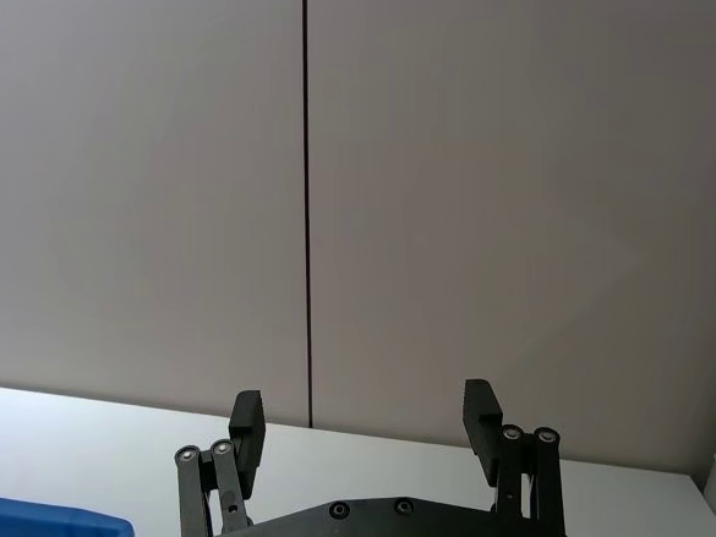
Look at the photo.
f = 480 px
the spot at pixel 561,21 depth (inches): 15.7
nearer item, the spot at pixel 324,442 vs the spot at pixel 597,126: spot at pixel 597,126
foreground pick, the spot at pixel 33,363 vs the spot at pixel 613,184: spot at pixel 613,184
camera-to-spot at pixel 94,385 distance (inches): 24.4
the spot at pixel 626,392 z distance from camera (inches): 19.8
